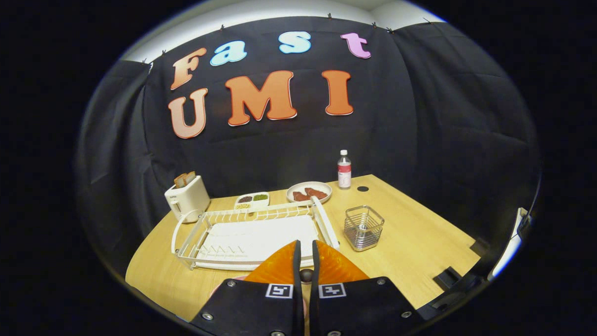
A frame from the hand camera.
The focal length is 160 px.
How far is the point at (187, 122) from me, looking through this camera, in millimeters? Approximately 702 millimeters
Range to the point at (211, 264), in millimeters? Approximately 267 millimeters
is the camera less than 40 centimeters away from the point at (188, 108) No
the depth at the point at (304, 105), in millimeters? Approximately 748 millimeters
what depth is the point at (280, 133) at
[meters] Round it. Approximately 0.77 meters
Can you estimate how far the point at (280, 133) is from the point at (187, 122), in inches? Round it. Approximately 21 inches
